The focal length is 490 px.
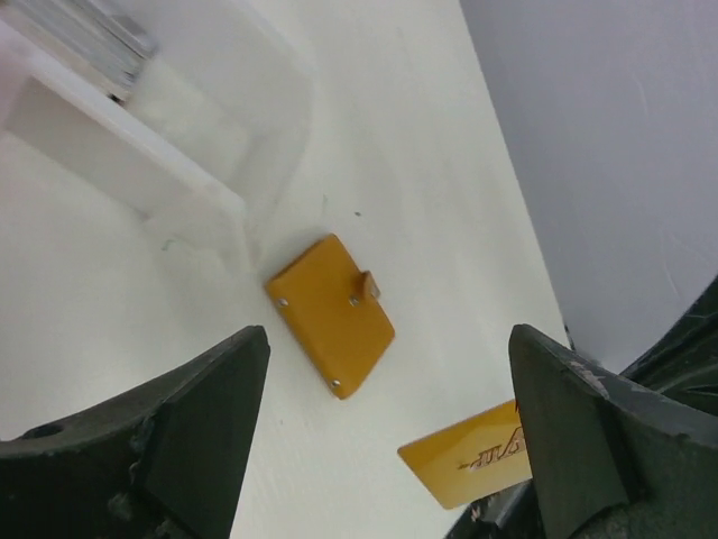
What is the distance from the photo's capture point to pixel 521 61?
0.679 metres

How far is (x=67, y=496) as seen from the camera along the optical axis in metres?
0.059

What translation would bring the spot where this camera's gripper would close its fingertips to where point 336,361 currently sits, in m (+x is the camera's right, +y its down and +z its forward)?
(-0.025, 0.048, 0.209)

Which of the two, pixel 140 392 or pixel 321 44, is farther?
pixel 321 44

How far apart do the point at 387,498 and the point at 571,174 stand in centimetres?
52.3

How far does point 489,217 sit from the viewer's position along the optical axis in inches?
23.18

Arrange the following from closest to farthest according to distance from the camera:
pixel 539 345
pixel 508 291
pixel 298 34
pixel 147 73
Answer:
1. pixel 539 345
2. pixel 147 73
3. pixel 298 34
4. pixel 508 291

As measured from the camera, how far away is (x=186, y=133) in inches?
12.89

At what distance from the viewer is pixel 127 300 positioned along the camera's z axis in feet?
0.922

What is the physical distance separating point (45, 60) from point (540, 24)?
636mm

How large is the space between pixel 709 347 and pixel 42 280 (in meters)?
0.303

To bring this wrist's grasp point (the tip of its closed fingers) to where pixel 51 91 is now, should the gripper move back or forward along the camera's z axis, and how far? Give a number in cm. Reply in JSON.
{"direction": "forward", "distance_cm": 6.5}

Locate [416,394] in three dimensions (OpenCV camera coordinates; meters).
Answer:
(0.053, 0.112, 0.432)

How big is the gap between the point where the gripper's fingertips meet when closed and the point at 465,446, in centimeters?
8.0

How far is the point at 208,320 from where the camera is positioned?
0.311 m

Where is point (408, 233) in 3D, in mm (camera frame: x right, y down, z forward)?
(49, -35, 470)

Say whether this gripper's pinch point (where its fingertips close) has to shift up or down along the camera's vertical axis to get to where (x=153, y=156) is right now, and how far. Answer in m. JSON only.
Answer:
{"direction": "up", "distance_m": 0.071}

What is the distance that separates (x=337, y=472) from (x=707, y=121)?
0.581 m

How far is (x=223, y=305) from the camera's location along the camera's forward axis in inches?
12.64

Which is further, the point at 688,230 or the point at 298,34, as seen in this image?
the point at 688,230

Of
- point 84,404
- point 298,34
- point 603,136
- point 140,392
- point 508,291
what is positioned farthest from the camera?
point 603,136

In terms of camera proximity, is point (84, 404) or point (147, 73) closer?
point (84, 404)

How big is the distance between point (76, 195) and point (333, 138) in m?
0.212

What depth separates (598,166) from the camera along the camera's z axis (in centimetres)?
65.5

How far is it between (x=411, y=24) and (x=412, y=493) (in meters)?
0.491

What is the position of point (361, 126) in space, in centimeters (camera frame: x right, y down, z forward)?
(0.3, -13.3, 45.3)

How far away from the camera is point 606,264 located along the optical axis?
2.268 ft
